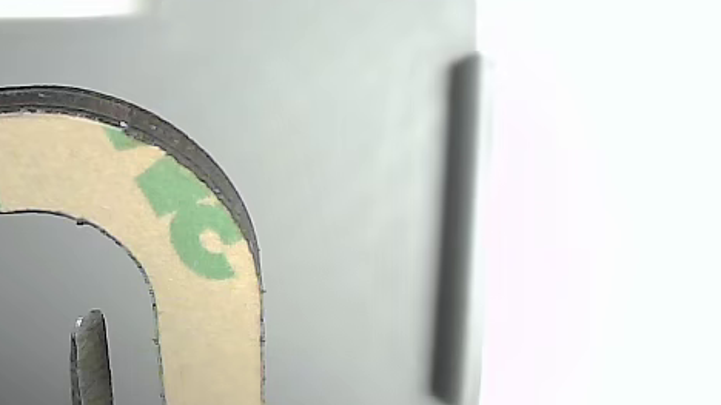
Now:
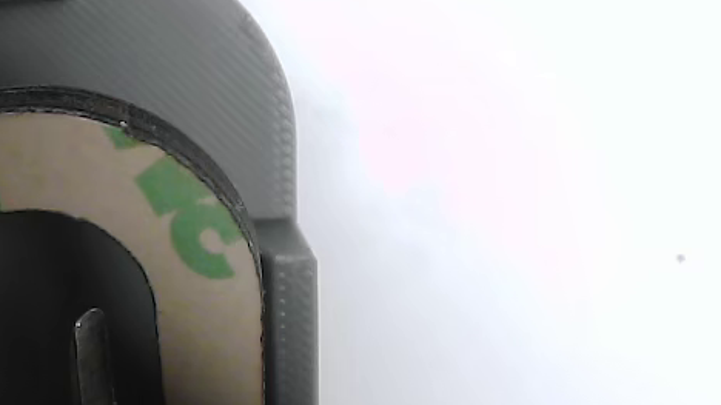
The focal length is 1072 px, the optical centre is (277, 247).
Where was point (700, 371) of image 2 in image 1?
[717, 265]
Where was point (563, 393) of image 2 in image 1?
[624, 267]
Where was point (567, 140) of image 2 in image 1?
[621, 91]
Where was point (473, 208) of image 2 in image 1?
[563, 129]
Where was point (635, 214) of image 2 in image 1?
[666, 145]
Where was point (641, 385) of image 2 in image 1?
[677, 269]
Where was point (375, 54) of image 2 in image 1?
[502, 25]
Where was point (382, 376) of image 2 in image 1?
[504, 239]
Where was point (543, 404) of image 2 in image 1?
[610, 273]
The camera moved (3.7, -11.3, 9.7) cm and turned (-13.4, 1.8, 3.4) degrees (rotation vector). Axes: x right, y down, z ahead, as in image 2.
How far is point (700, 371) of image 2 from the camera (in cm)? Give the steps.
Match in image 1: (717, 265)
Lens distortion: too large to triangulate
Depth ≈ 24.0 cm
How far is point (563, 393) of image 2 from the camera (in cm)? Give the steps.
Match in image 1: (624, 267)
Lens distortion: too large to triangulate
Depth ≈ 23.7 cm
